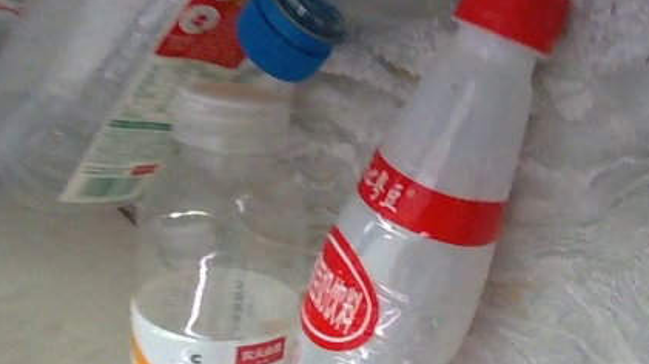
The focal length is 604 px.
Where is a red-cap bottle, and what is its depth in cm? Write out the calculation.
Location: (398, 309)
Opposite edges: (332, 228), (483, 285)
Size in the image = sqrt((483 - 332)^2 + (285 - 228)^2) = 161 px
Actual size ≈ 5.1 cm
Depth = focal length * actual size / size in the image = 604 * 5.1 / 161 = 19.1 cm
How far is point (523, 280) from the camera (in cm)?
20.8
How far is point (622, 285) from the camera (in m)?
0.190
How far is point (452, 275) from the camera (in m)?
0.180
